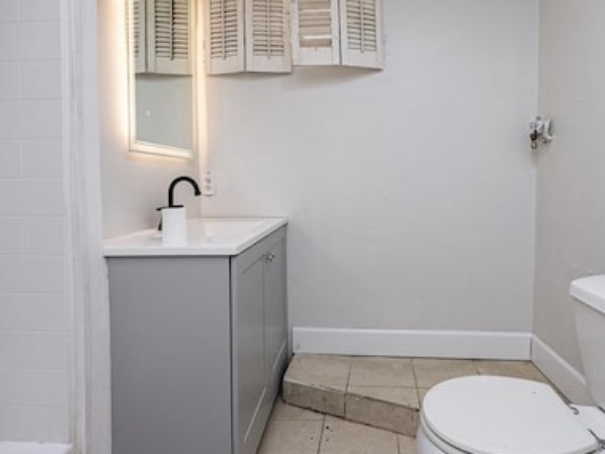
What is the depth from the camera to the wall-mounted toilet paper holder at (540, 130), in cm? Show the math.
Edges: (537, 116), (537, 148)
Physical span across the line of sight: about 15.5 cm
Apparent span = 148 - 116 = 32 px
Focal length: about 400 px
Depth = focal length * physical span / apparent span = 400 * 15.5 / 32 = 193.8 cm
